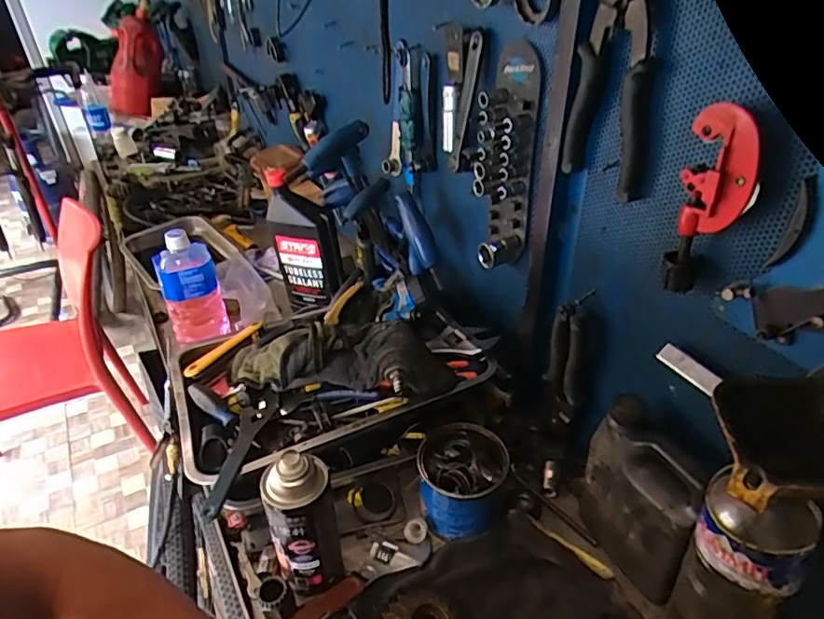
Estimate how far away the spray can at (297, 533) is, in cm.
57.2
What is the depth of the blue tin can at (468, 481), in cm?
66.2
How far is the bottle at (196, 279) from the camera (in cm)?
86.9
